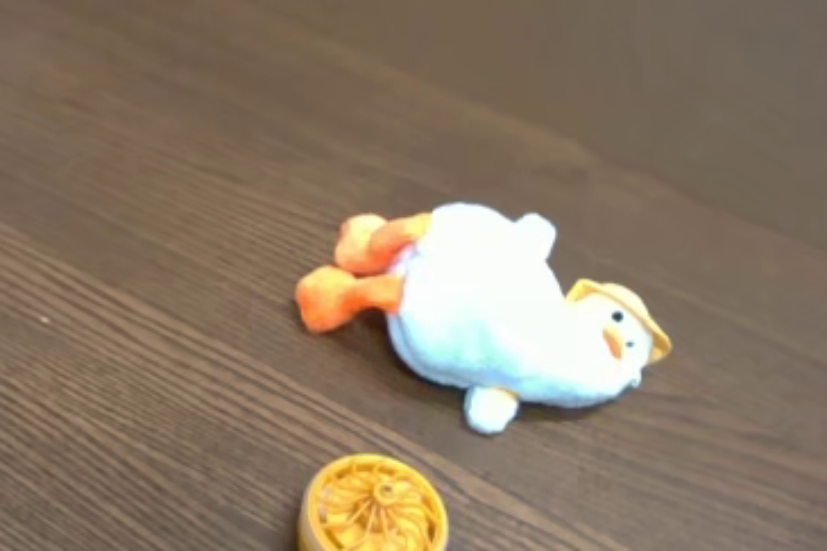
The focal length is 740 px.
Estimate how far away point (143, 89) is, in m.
0.482
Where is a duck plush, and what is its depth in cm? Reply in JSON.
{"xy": [504, 338], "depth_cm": 30.9}
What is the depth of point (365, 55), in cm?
61.8
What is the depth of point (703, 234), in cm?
53.1
